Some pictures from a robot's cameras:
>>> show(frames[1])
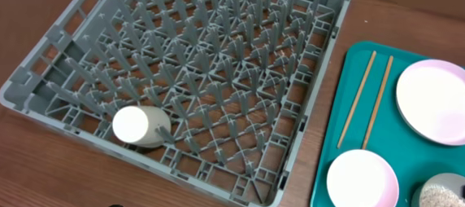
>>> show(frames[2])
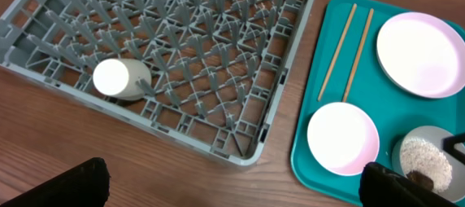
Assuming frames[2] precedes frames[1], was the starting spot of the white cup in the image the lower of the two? No
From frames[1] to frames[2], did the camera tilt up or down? Down
